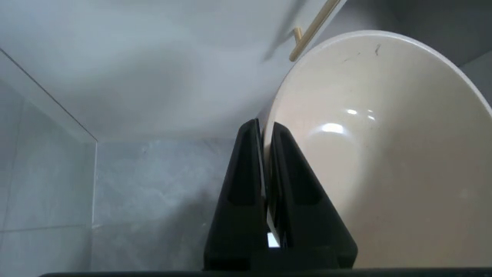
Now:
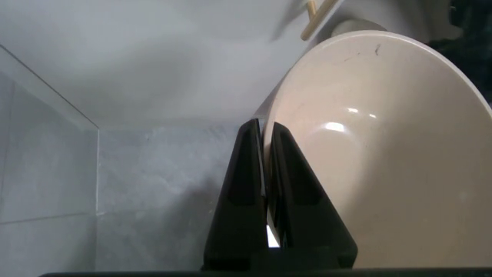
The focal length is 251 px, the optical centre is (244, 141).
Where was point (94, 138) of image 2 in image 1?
[92, 151]
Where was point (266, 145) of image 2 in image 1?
on the gripper
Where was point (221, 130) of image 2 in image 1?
[216, 143]
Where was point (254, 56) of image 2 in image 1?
[248, 74]
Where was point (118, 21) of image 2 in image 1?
[125, 43]
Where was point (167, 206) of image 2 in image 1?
[162, 218]
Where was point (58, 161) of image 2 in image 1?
[58, 172]
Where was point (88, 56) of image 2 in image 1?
[93, 73]
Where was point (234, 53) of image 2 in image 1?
[229, 71]
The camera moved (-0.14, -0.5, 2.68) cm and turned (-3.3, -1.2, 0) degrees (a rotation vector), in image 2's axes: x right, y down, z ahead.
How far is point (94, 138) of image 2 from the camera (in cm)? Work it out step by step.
In image 1: (92, 151)
Lens distortion: small
Without the rotation = (92, 151) rotated by (3.3, 1.2, 0) degrees = (99, 137)
Disparity in x = 99 - 94 = 5 px, too small to triangulate
Depth: about 72.0 cm
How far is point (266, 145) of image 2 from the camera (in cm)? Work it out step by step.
In image 1: it moves with the camera, so can't triangulate
Depth: about 10.8 cm
